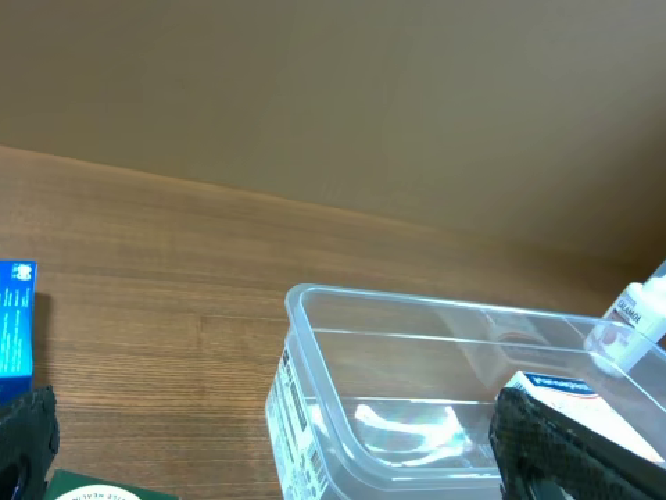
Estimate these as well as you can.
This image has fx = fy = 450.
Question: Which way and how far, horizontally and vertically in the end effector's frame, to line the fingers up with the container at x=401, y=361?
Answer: Move the gripper 3.7 inches to the right and 5.9 inches down.

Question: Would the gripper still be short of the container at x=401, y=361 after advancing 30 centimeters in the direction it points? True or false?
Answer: False.

